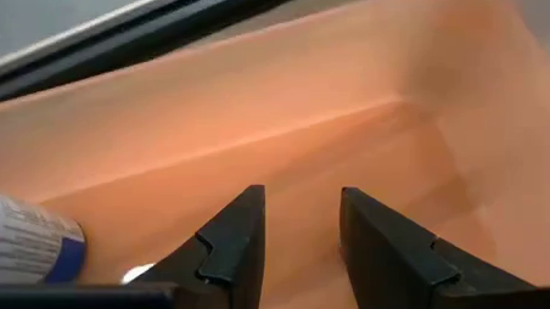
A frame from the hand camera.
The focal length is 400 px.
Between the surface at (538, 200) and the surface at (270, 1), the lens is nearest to the surface at (538, 200).
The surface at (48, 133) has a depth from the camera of 6.3 inches.
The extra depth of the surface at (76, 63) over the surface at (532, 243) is 1.9 inches.
